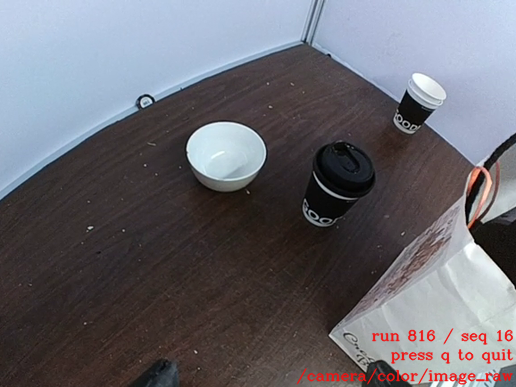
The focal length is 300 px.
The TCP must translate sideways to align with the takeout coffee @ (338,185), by 0.08 m right.
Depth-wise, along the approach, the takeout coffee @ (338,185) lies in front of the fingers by 0.29 m.
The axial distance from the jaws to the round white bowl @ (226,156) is 0.41 m.
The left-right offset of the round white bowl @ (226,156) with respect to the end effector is 0.07 m left.
